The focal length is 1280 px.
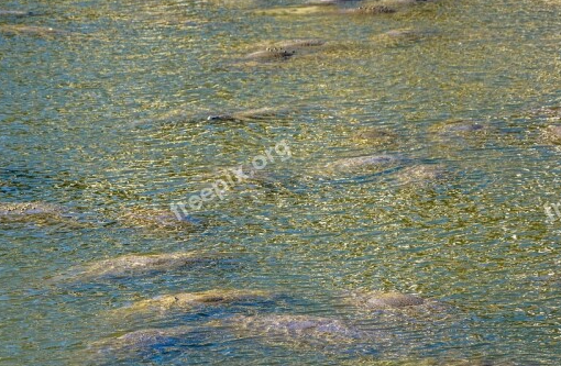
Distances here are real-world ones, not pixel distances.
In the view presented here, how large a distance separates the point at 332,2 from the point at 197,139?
729 centimetres

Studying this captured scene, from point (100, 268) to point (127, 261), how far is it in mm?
283

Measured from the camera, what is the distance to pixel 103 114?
56.3 ft

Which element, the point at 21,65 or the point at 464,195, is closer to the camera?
the point at 464,195

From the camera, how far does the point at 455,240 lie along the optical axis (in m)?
13.0

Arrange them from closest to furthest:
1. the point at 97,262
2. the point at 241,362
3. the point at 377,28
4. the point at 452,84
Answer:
the point at 241,362 < the point at 97,262 < the point at 452,84 < the point at 377,28

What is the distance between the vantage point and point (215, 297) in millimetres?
11388

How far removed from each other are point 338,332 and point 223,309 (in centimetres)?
112

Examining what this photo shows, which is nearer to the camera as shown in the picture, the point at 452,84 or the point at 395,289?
the point at 395,289

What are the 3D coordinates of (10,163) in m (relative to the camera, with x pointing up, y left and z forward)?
(0.24, 3.28, 15.47)

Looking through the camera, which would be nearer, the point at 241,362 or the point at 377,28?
the point at 241,362

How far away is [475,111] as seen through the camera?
55.1 ft

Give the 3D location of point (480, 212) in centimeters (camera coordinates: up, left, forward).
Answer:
(-32, -213, 1365)

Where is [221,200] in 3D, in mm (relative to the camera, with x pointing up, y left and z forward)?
(-196, 656, 14225)

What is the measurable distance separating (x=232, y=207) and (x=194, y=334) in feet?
11.3

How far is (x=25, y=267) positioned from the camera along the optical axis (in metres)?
12.4

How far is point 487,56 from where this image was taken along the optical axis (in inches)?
757

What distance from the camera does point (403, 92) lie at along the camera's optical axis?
17.8 metres

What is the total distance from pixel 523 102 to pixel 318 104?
2738 mm

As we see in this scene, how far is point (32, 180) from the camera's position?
1482cm

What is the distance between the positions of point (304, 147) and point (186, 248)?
3455 mm

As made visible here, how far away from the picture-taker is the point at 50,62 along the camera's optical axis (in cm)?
1986

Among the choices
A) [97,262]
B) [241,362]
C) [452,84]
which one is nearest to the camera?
[241,362]
